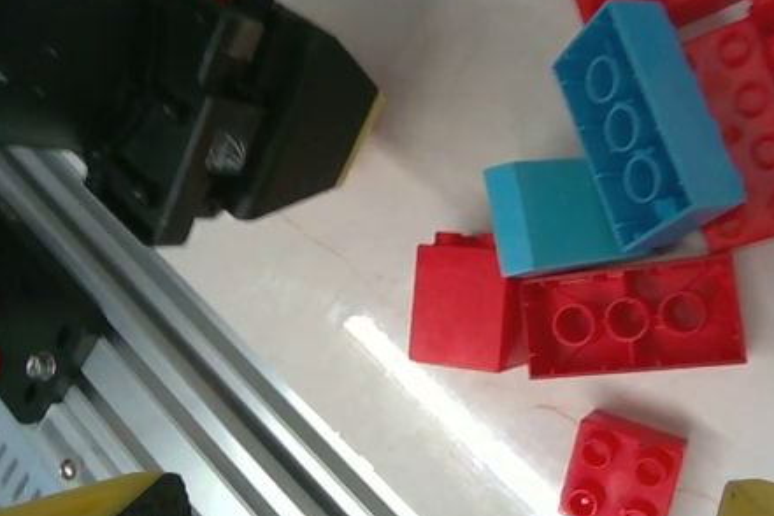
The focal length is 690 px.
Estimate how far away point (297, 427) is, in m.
0.281
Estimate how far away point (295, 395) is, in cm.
28.1
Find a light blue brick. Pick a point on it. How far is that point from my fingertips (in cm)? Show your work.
Where the fingertips would meet: at (450, 508), depth: about 9.4 cm
Light blue brick: at (664, 172), depth: about 18.3 cm
Forward = object depth - fingertip depth = 18.3 - 9.4 = 8.9 cm
Right of the fingertips: about 5.8 cm
Down from the fingertips: about -5.7 cm
Distance = sqrt(forward^2 + right^2 + down^2) = sqrt(8.9^2 + 5.8^2 + (-5.7)^2) = 12.1 cm
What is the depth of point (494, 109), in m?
0.248
